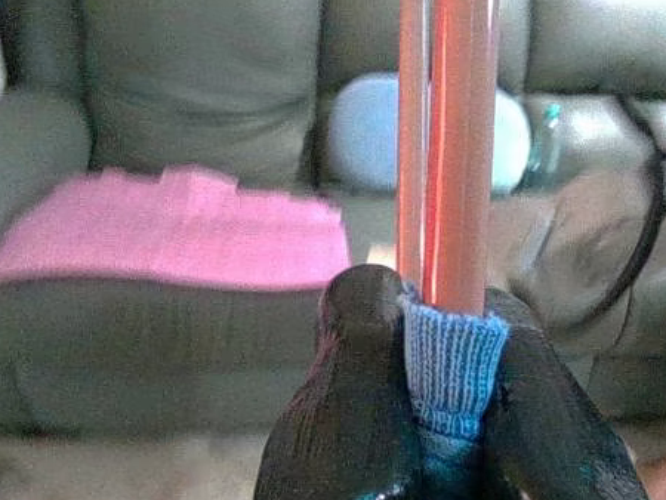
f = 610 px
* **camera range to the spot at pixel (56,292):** 92.9 centimeters
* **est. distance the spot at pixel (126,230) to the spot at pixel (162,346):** 21.0 centimeters
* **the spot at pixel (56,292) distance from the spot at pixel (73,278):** 3.6 centimeters
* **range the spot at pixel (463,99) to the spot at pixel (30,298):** 99.3 centimeters
